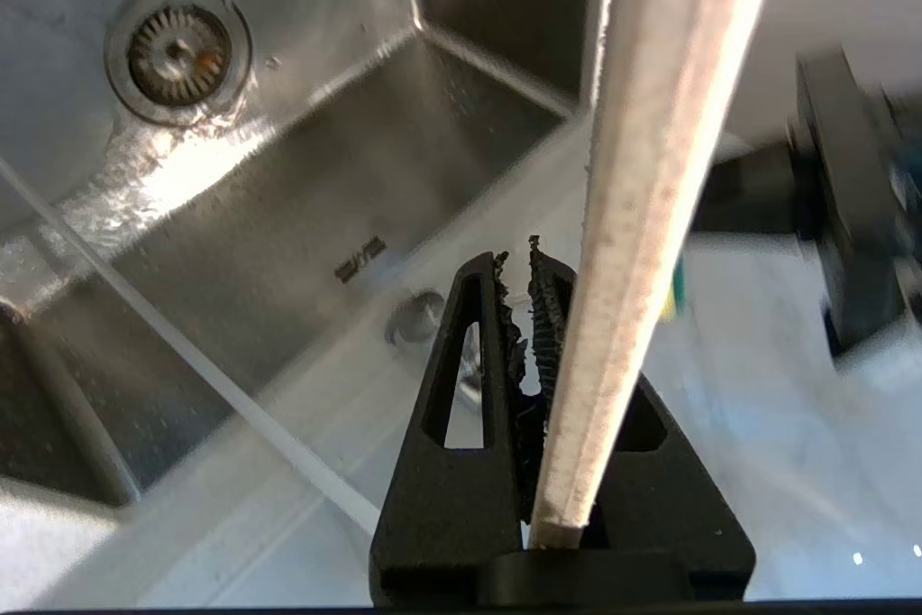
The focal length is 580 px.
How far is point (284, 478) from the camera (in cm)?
50.8
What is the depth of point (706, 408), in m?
0.523
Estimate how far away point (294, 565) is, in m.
0.481
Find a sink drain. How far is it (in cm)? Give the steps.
Position in the image: (177, 50)
Edges: (109, 79), (246, 28)
Size in the image = sqrt((246 - 109)^2 + (79 - 28)^2) = 146 px
Physical size ≈ 11.2 cm
Depth = focal length * physical size / size in the image = 580 * 11.2 / 146 = 44.5 cm
